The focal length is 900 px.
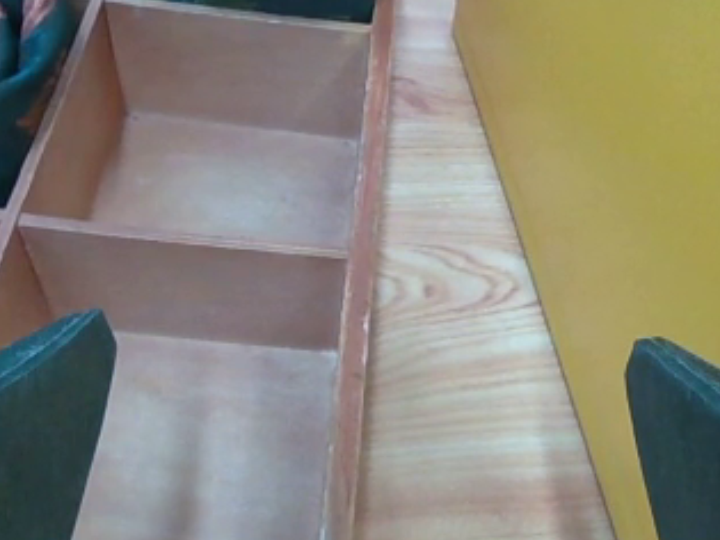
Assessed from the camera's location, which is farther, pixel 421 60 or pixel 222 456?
pixel 421 60

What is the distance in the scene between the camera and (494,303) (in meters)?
0.269

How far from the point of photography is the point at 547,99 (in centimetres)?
24.7

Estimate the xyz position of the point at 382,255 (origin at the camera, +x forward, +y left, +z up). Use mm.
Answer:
(276, -7, 5)

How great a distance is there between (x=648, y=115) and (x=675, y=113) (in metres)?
0.011

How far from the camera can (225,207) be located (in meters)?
0.280

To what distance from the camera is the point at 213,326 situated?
0.246m

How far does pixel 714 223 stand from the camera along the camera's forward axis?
0.168m

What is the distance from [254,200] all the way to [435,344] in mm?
74

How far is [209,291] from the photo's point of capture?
0.767 feet

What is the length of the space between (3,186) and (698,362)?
17.4 centimetres

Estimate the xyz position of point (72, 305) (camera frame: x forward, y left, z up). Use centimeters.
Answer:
(24.2, 7.8, -0.9)

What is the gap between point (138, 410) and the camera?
238mm

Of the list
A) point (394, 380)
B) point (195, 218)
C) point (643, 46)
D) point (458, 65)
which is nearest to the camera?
point (643, 46)

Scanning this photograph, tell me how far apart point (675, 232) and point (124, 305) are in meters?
0.142

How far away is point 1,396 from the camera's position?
0.354 feet

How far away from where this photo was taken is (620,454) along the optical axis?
220 millimetres

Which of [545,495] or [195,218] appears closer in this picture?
[545,495]

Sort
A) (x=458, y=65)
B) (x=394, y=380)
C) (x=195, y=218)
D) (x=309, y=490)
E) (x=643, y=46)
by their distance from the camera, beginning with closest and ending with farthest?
(x=643, y=46)
(x=309, y=490)
(x=394, y=380)
(x=195, y=218)
(x=458, y=65)

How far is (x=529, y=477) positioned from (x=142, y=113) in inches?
6.70

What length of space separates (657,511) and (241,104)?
0.200 meters

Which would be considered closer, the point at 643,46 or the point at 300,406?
the point at 643,46

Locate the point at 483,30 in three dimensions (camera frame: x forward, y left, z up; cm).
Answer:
(29.6, -4.1, 8.0)
